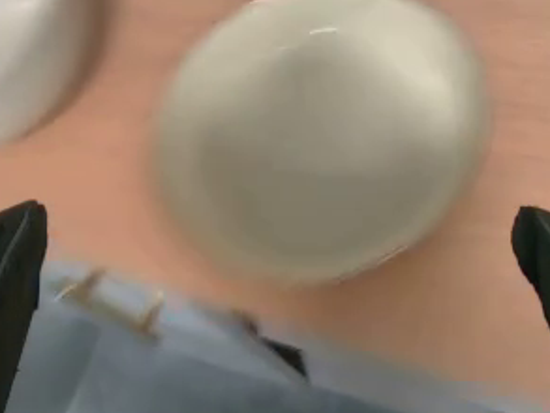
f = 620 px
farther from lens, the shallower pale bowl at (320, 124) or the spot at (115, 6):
spot at (115, 6)
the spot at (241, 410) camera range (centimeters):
101.3
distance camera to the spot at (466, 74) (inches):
11.6
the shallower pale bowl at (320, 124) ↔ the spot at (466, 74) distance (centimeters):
7.2
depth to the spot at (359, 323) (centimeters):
26.2
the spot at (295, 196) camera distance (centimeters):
29.8
